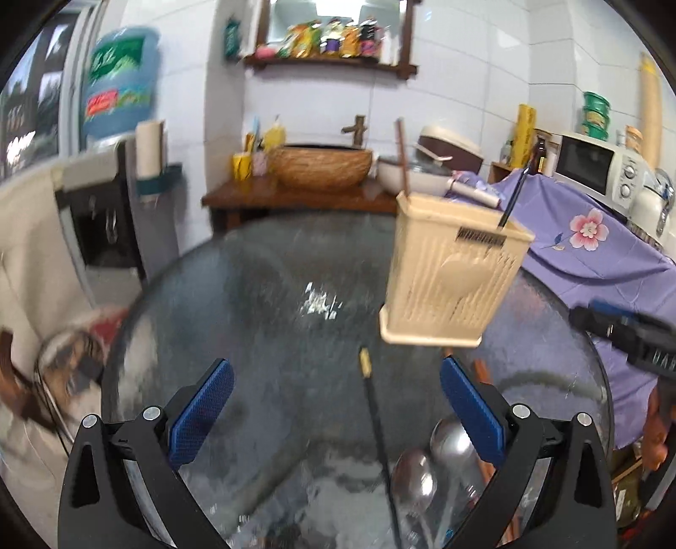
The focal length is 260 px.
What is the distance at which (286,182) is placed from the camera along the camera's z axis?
835 millimetres

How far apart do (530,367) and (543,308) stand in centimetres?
18.3

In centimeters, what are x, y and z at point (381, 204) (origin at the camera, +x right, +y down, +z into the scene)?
(13.9, -25.2, 79.1)

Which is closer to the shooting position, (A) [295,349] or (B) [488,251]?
(B) [488,251]

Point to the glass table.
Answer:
[262,296]

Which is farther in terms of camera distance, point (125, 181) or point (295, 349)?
point (125, 181)

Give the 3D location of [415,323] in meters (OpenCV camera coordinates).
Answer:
(0.088, 0.045, 0.281)

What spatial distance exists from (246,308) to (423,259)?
0.230 metres

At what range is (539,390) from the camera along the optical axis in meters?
0.231

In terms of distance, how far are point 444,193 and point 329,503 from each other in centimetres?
89.9

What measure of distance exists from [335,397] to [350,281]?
0.659 ft

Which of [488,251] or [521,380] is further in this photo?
[521,380]

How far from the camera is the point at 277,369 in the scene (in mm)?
254

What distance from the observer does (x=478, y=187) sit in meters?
0.756

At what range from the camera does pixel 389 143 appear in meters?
1.090

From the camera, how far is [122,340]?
0.801 feet

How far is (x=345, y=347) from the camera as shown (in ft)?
0.945

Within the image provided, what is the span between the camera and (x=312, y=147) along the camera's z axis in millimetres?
998
